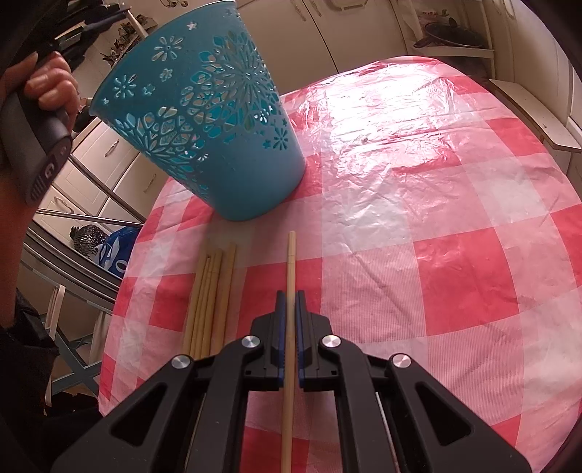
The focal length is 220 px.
Which of the point at (441, 306) and the point at (262, 267) is at the greater distance from the camera? -> point at (262, 267)
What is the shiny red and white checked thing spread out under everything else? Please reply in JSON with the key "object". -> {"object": "tablecloth"}
Estimate the distance from the camera to the point at (384, 317). In inches, please. Leave out the unit. -> 4.1
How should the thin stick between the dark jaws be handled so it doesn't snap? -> Grip it gently, without bending it.
Please report the distance between the lens and the teal basket located at (207, 116). In inches, please. Leave out the unit. -> 4.3
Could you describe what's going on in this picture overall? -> A table covered with a shiny red and white checked cloth holds a teal container with flower-shaped cutouts and a few thin wooden sticks. Dark gripper jaws reach in from the bottom, around one of the sticks. At the left, someone's hand is holding a dark device, with cabinets and a chair in the background.
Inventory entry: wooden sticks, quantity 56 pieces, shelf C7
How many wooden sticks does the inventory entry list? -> The entry lists 56 pieces.
